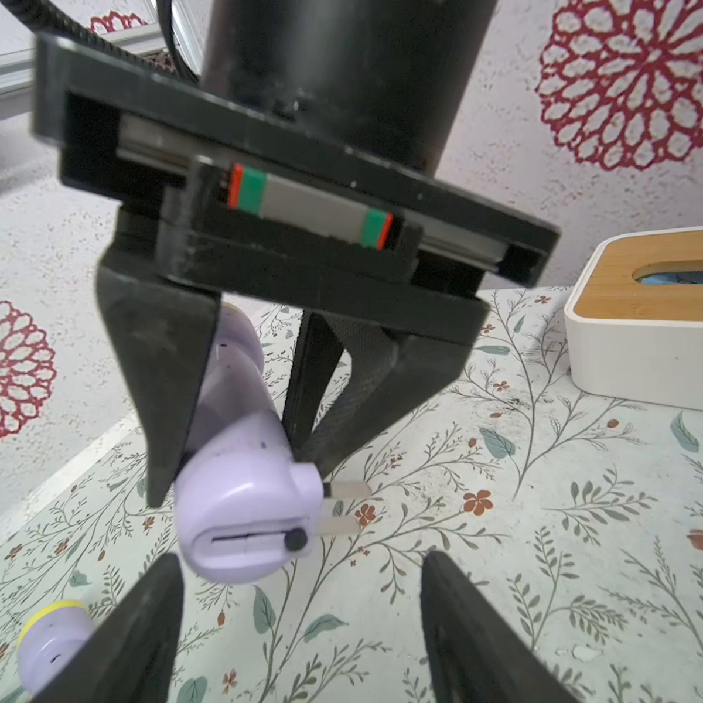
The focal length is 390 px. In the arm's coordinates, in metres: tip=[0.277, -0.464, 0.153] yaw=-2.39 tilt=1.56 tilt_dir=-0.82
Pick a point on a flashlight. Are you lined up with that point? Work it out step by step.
Flashlight: at (242, 517)
Spot straight below the gripper: (309, 570)
Error right in the picture ≈ -0.012 m
Error up in the picture ≈ 0.007 m
Picture right, in the arm's axes = (cos(yaw), sin(yaw)) = (cos(-2.39), sin(-2.39)) = (-0.731, -0.683)
Picture up, in the arm's axes = (-sin(yaw), cos(yaw)) = (0.683, -0.731)
Move = error right × picture right + error up × picture up = -0.012 × (-0.731, -0.683) + 0.007 × (0.683, -0.731) = (0.014, 0.003) m
New position = tip + move = (0.277, -0.464) + (0.014, 0.003) = (0.291, -0.461) m
Length of the move = √(0.014² + 0.003²) = 0.014 m
Lined up (within 0.02 m)? 0.014 < 0.02, so yes
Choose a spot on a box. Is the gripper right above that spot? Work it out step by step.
Box: at (686, 358)
Spot straight below the gripper: (309, 570)
Error right in the picture ≈ 0.197 m
Error up in the picture ≈ 0.140 m
Picture right, in the arm's axes = (cos(yaw), sin(yaw)) = (cos(-2.39), sin(-2.39)) = (-0.731, -0.683)
Picture up, in the arm's axes = (-sin(yaw), cos(yaw)) = (0.683, -0.731)
Move = error right × picture right + error up × picture up = 0.197 × (-0.731, -0.683) + 0.140 × (0.683, -0.731) = (-0.048, -0.237) m
New position = tip + move = (0.277, -0.464) + (-0.048, -0.237) = (0.229, -0.701) m
Length of the move = √((-0.048)² + (-0.237)²) = 0.242 m
Lined up (within 0.02 m)? 0.242 ≥ 0.02, so no
